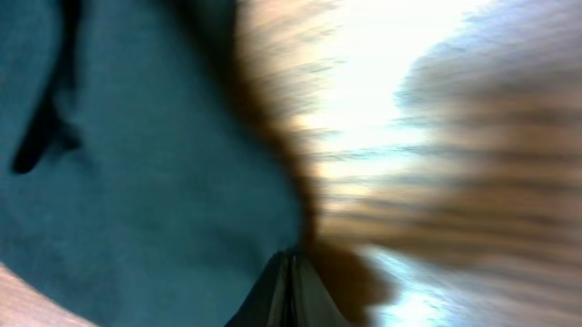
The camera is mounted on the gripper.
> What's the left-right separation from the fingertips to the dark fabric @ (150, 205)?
63 mm left
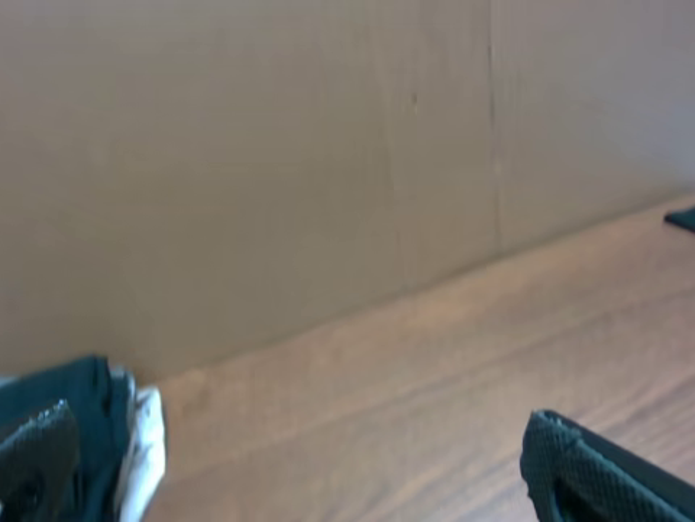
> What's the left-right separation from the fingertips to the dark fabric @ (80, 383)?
210 mm left
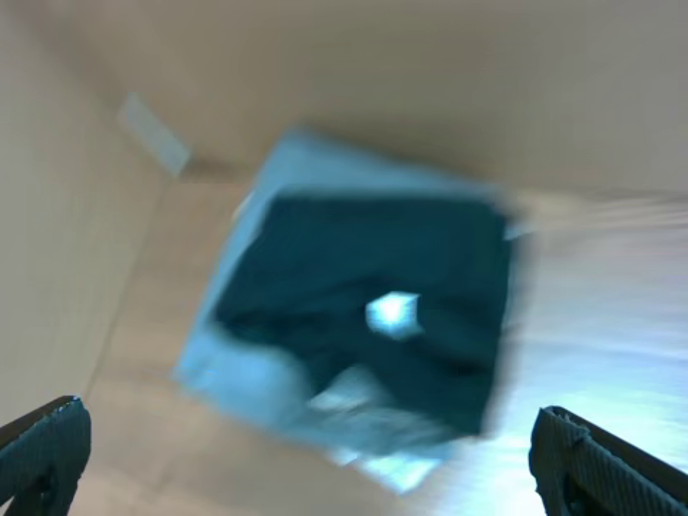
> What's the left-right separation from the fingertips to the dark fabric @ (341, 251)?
24 mm right
